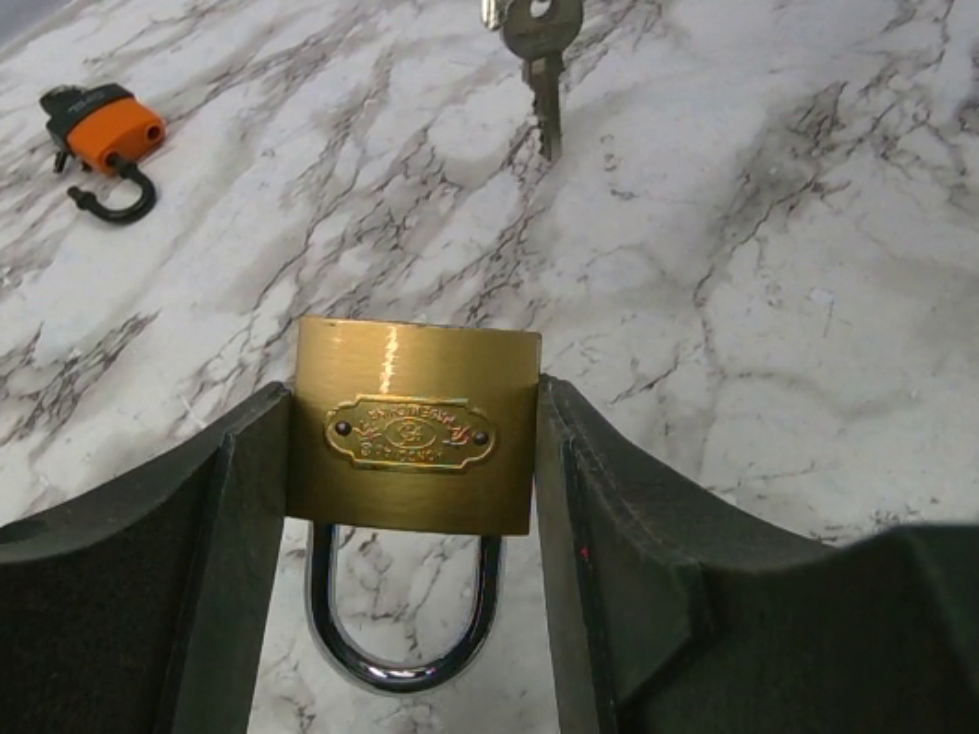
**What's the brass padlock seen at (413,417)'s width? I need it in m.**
0.046 m

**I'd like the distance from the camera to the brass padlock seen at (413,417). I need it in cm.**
13.6 cm

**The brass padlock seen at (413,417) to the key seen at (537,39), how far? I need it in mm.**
84 mm

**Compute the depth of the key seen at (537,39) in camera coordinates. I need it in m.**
0.154 m

